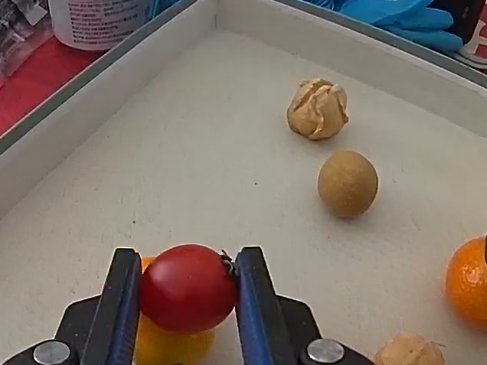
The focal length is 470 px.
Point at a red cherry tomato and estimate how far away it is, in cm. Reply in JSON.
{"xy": [186, 294], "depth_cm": 10.6}
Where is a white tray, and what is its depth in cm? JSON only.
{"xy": [168, 142], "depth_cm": 21.4}
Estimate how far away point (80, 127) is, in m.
0.207
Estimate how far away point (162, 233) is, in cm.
17.9
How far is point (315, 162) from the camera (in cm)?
20.8
